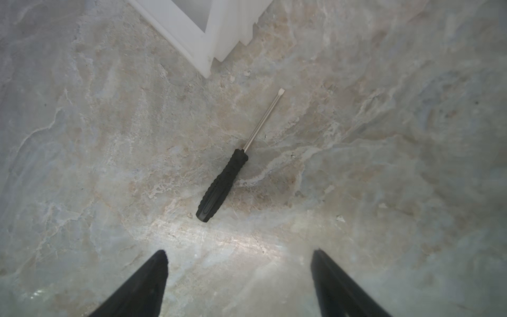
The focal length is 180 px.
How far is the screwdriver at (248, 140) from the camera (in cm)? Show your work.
True size ~ 14.2 cm
Opposite edges: (200, 220), (280, 89)
Apparent size = sqrt((280 - 200)**2 + (220 - 89)**2) = 153 px
Depth = focal length * true size / apparent size = 180 * 14.2 / 153 = 16.7 cm
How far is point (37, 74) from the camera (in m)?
0.20
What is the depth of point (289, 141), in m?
0.18
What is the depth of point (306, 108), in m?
0.18
